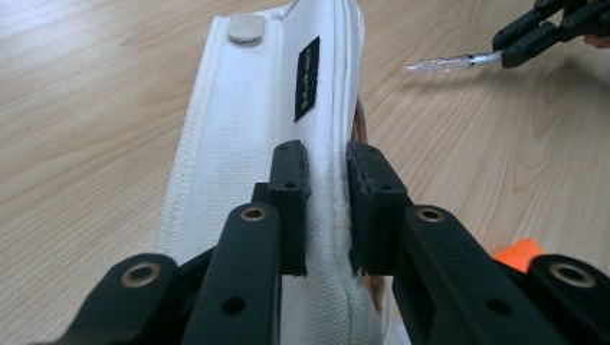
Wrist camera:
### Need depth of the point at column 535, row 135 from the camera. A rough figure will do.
about 27 centimetres

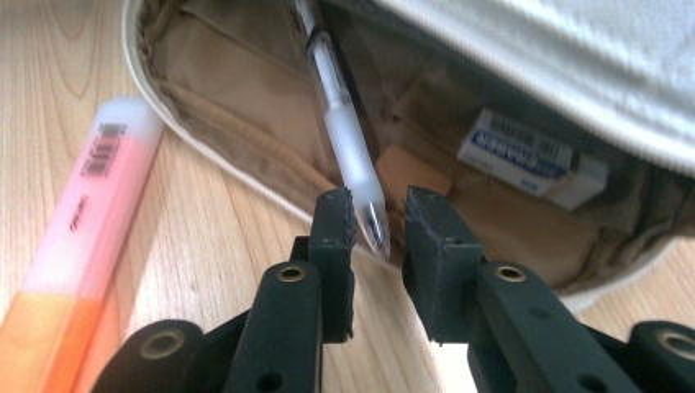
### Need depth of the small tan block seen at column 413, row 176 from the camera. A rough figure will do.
about 12 centimetres

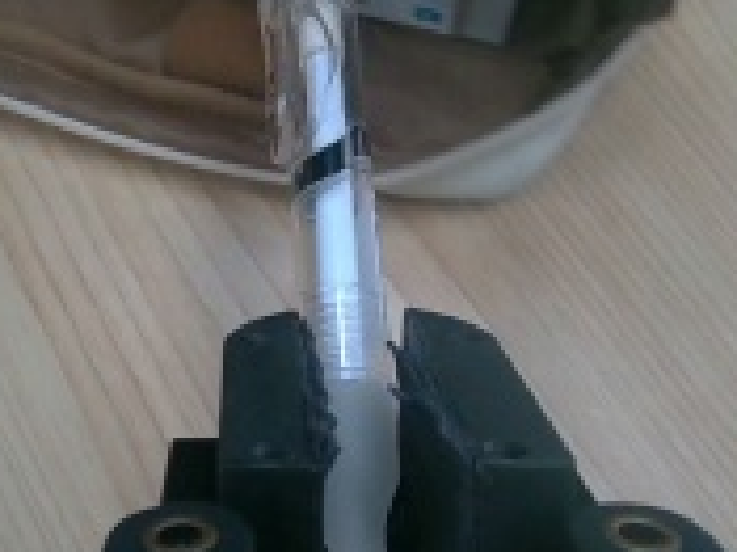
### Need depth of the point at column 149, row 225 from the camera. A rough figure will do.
about 19 centimetres

